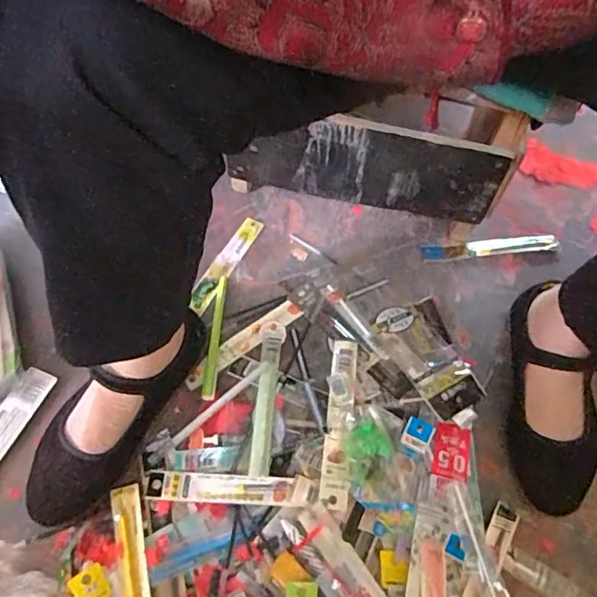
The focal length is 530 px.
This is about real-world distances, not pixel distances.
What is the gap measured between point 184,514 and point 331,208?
0.405 meters

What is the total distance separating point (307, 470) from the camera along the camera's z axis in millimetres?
515

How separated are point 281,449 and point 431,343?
20.7 cm

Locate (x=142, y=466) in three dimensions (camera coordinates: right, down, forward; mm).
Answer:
(-151, 162, 511)

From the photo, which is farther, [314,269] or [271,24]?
[314,269]

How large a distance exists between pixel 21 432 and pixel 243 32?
0.478 meters

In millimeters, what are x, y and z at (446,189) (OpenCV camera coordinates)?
(166, -123, 594)

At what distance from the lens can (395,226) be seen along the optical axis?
2.232 ft

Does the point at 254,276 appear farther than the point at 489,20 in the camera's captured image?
Yes

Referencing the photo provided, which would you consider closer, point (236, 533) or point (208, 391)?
point (236, 533)

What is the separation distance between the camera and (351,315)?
60.3 centimetres

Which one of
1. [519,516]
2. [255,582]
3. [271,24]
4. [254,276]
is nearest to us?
[271,24]

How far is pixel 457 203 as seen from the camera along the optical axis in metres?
0.608

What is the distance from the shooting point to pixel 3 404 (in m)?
0.533

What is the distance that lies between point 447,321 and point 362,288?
10.6 cm

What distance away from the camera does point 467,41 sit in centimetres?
22.3

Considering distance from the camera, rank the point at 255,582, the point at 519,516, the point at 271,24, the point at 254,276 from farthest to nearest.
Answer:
the point at 254,276, the point at 519,516, the point at 255,582, the point at 271,24

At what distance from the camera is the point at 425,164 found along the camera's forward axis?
57.1cm

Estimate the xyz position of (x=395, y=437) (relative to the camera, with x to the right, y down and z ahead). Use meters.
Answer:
(0.094, 0.135, 0.513)

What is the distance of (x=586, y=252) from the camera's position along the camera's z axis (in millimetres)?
666

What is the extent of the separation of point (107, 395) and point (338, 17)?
387 mm

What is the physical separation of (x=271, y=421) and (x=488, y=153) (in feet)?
1.149

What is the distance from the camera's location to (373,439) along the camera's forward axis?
1.640 feet
